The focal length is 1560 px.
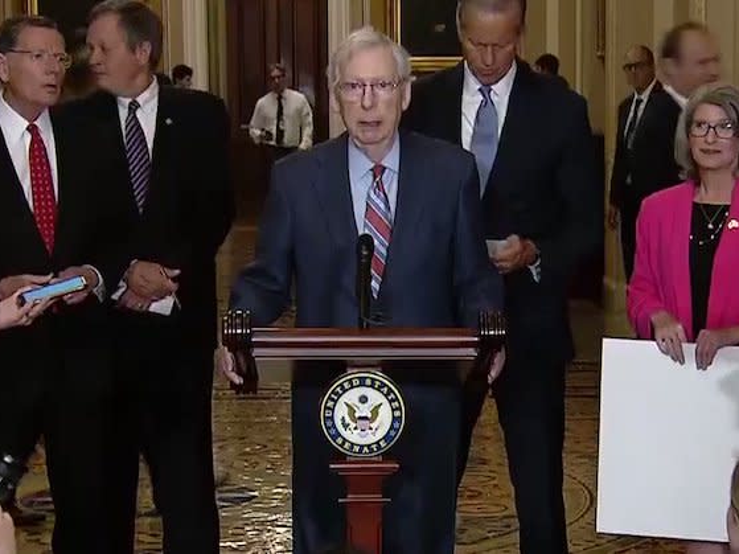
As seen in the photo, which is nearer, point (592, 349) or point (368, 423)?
point (368, 423)

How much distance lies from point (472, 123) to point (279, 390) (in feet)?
14.7

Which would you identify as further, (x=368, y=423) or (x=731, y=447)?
(x=731, y=447)

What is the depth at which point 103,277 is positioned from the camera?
14.7ft

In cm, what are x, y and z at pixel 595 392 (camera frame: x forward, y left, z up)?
(845, -123, -62)

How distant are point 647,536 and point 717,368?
47 cm

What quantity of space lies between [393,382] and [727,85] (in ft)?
5.54

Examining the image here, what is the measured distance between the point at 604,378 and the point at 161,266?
1441 millimetres

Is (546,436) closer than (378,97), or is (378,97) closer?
(378,97)

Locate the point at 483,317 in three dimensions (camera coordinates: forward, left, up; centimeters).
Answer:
(314, -23, -8)

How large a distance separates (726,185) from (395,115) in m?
1.11

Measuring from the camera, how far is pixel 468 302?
3692 millimetres

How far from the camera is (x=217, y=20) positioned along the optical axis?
1954 cm

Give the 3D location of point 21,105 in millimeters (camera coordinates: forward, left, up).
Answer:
(4392, 977, 483)

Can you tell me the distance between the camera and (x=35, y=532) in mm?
5780

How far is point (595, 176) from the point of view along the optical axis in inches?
174

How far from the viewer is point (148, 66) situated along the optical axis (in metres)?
4.84

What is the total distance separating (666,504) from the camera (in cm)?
403

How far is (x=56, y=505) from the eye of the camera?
15.0ft

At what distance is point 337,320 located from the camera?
12.0 ft

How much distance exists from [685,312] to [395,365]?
4.47 feet

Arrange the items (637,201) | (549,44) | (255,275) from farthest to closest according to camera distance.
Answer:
(549,44), (637,201), (255,275)

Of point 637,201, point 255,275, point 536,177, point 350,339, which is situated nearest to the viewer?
point 350,339
